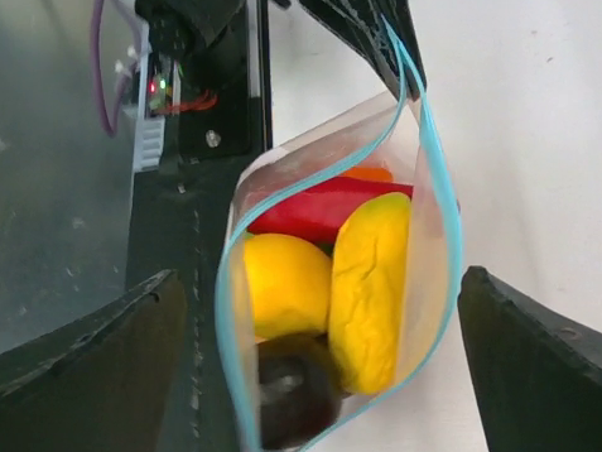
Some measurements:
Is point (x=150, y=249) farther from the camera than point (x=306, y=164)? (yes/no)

Yes.

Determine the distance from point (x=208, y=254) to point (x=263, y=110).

Roughly 15.4 centimetres in a straight line.

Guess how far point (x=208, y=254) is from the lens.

Approximately 47.9 centimetres.

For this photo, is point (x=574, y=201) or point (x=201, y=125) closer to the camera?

Point (x=574, y=201) is nearer the lens.

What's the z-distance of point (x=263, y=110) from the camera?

53.3 centimetres from the camera.

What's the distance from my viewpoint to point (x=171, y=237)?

About 49.1 centimetres from the camera.

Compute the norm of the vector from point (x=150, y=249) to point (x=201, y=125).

~13.0 centimetres

